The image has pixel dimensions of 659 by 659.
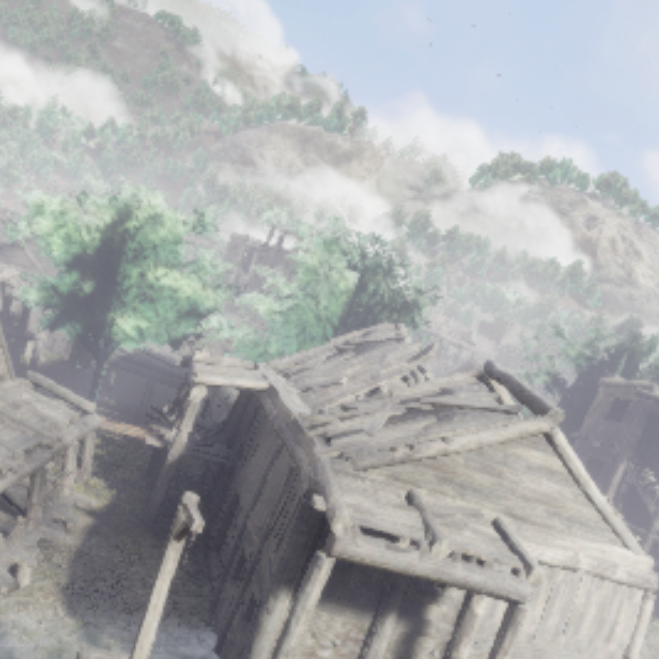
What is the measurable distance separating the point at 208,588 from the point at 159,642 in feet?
13.4

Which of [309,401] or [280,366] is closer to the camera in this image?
[309,401]

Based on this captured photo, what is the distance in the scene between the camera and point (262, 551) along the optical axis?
18.9m

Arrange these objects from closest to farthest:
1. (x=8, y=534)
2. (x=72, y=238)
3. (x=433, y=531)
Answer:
(x=433, y=531) < (x=8, y=534) < (x=72, y=238)

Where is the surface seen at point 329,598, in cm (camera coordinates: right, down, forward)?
(1, 617, 1714)

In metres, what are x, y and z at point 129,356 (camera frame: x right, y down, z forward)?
(-10.97, 1.84, 43.98)

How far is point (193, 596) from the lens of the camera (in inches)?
926

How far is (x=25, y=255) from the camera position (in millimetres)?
53782

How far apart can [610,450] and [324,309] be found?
47.5ft

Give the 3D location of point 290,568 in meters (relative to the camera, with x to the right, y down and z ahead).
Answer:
(-0.86, 5.32, 16.67)

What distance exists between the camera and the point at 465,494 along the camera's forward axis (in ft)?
58.8

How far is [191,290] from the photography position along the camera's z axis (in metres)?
38.0

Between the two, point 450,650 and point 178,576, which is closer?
point 450,650

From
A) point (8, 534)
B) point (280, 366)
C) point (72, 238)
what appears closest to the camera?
point (8, 534)

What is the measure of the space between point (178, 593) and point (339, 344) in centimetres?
1168

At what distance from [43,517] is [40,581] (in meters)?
1.86

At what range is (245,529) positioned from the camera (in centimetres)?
2140

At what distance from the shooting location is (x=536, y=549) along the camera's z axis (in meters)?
18.3

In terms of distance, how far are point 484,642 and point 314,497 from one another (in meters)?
6.32

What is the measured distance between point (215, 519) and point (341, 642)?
32.2ft

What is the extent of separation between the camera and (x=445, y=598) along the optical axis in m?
17.7

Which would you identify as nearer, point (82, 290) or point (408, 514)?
point (408, 514)

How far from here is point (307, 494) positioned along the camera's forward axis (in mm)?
16883
